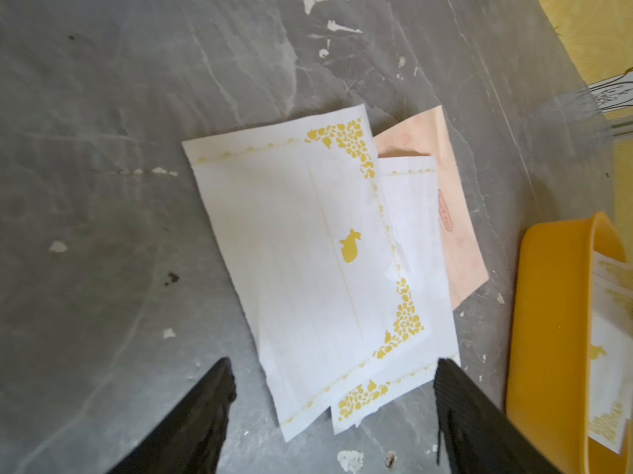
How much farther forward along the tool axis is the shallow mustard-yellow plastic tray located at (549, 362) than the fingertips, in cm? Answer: 10
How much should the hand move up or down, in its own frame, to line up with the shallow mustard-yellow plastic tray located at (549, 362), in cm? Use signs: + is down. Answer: 13
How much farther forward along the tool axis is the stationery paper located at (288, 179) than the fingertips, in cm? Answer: 8
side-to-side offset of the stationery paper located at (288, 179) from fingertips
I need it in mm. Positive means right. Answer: -23
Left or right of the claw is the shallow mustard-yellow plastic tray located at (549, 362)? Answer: right
